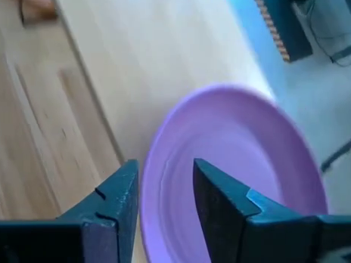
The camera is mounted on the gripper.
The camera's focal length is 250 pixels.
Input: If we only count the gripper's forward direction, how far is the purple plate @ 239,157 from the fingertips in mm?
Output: It's 115mm.
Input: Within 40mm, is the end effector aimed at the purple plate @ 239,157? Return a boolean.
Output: False
